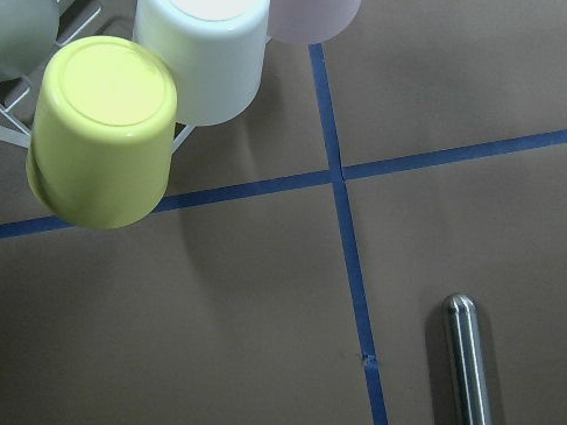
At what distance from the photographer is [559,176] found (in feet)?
1.269

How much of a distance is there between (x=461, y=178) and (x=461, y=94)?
0.201 ft

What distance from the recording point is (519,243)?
1.264ft

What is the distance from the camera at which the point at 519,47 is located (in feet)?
1.280

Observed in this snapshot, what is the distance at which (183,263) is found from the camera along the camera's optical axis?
386mm

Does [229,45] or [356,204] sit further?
[356,204]

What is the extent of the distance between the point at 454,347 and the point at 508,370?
48 millimetres

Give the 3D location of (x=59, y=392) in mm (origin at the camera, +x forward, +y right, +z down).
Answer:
(383, -155, 126)

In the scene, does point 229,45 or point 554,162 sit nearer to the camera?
point 229,45

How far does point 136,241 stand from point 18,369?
120 millimetres

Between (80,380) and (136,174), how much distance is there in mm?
196

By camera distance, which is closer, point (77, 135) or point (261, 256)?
point (77, 135)

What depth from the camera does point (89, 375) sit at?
15.10 inches

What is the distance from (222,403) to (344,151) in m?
0.197

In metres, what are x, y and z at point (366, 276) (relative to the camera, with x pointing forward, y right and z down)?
(0.385, 0.059, 0.046)

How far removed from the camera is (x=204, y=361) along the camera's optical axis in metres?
0.384

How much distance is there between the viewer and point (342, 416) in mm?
382

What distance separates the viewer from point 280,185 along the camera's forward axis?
0.388 metres

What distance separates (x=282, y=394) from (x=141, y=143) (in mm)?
221

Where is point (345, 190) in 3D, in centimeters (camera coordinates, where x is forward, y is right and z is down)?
(38.8, 4.4, -1.6)

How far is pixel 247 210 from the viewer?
1.270 feet
